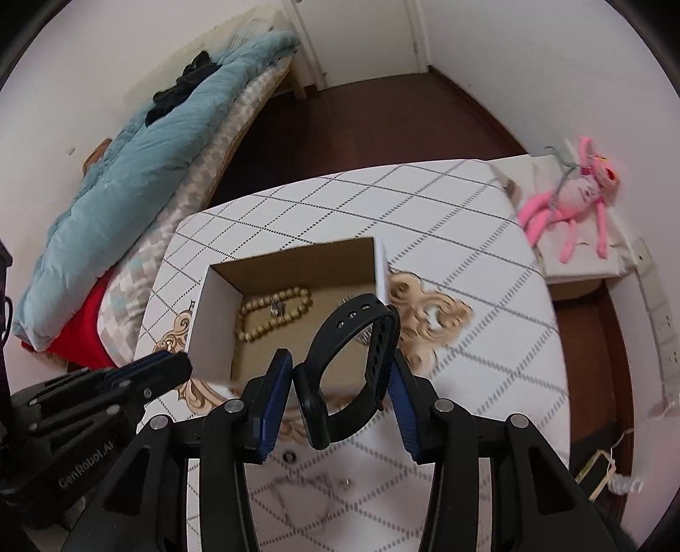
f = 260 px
Query: Find the distance between the looped black rubber watch strap near column 353, row 353 and the camera.
A: 9.5 in
B: 19.4 in
Result: A: 9.5 in
Query: Give me the direct distance from the looped black rubber watch strap near column 353, row 353 to the spot at pixel column 245, row 161.
A: 36.7 in
B: 94.6 in
C: 58.9 in
D: 22.8 in
Result: C: 58.9 in
Query: Which is the far one, the spot at pixel column 390, row 75 or the spot at pixel column 394, row 246?
A: the spot at pixel column 394, row 246
B: the spot at pixel column 390, row 75
Result: B: the spot at pixel column 390, row 75
Query: Find the depth of the spot at pixel column 552, row 209.
A: 88.0 in
B: 31.8 in
C: 19.1 in
D: 52.9 in
Result: C: 19.1 in
Query: Range to the spot at pixel column 466, row 131?
A: 40.2 in
B: 24.6 in
Result: A: 40.2 in
Query: Please tell me the depth of the spot at pixel column 254, row 122 as seen from the camera.
A: 138.2 in
B: 31.4 in
C: 65.9 in
Result: C: 65.9 in
